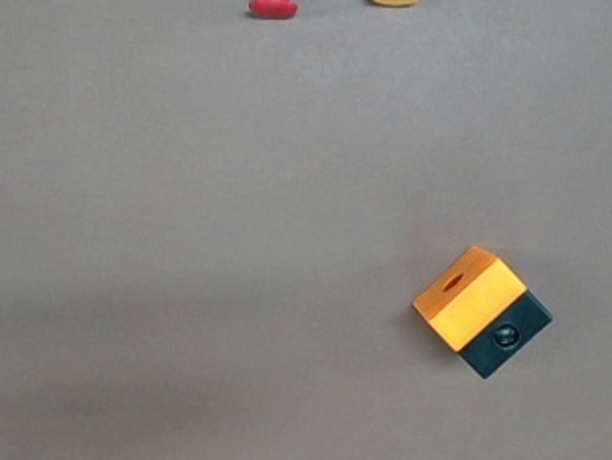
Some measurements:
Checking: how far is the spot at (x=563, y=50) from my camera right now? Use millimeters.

637

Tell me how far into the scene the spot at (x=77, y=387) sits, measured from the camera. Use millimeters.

654

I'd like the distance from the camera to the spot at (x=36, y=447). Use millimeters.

659

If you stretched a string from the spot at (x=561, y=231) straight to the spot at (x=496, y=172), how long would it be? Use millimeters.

75

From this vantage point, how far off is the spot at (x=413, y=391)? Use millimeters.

666

